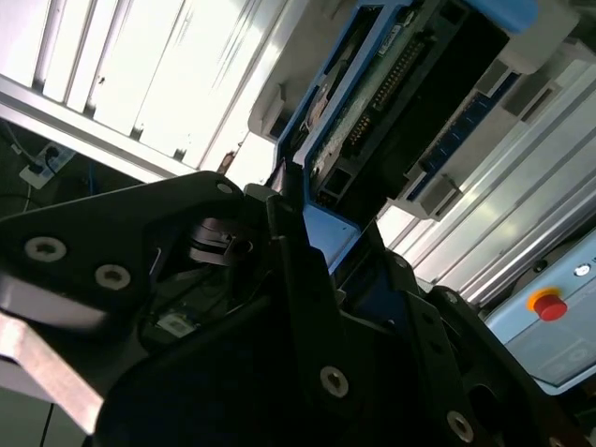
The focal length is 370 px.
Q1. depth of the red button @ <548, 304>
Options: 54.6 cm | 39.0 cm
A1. 39.0 cm

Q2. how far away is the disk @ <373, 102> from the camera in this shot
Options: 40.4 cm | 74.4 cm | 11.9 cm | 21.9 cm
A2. 11.9 cm

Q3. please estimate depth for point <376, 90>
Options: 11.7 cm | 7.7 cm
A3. 11.7 cm

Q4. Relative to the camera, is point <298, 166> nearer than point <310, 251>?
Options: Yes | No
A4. No

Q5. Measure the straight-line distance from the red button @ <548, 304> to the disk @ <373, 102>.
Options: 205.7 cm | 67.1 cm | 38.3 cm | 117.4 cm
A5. 38.3 cm

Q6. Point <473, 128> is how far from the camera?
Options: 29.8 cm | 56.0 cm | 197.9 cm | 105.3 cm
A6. 29.8 cm

